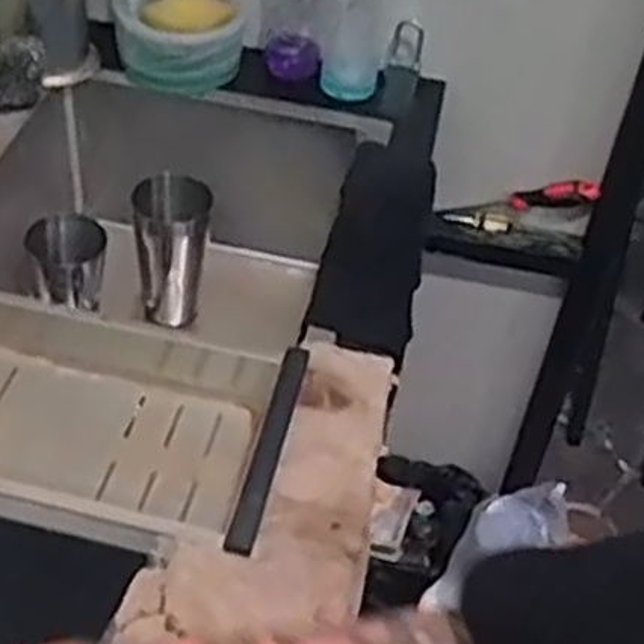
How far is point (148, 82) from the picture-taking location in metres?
1.133

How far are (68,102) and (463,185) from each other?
54.4 cm

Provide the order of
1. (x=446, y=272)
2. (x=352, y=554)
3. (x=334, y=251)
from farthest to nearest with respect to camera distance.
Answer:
(x=446, y=272), (x=334, y=251), (x=352, y=554)

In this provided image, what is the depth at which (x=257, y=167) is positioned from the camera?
1.175 m

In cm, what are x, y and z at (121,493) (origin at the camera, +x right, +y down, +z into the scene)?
(-15.7, 13.4, 81.6)

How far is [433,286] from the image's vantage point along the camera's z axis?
1439 millimetres

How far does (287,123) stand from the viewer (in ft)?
3.727

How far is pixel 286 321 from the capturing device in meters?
1.288

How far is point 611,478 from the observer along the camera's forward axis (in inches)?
88.49

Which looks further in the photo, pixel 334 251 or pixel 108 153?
pixel 108 153

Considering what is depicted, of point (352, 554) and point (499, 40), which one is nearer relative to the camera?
point (352, 554)

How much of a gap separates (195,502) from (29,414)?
16.0 centimetres

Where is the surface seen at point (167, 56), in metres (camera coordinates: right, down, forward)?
(-0.167, -0.287, 1.117)

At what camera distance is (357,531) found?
2.472 ft

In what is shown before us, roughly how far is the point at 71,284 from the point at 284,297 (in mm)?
285

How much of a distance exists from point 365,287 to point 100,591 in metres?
0.483

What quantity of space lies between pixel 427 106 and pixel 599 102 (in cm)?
19.0

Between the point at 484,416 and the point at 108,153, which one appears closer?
the point at 108,153

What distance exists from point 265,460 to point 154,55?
0.537m

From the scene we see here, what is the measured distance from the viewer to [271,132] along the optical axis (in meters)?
1.147

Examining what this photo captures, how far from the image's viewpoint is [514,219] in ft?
4.316

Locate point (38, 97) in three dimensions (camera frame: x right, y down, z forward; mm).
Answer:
(-299, -237, 1085)

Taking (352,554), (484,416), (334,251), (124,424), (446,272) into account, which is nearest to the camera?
(352,554)
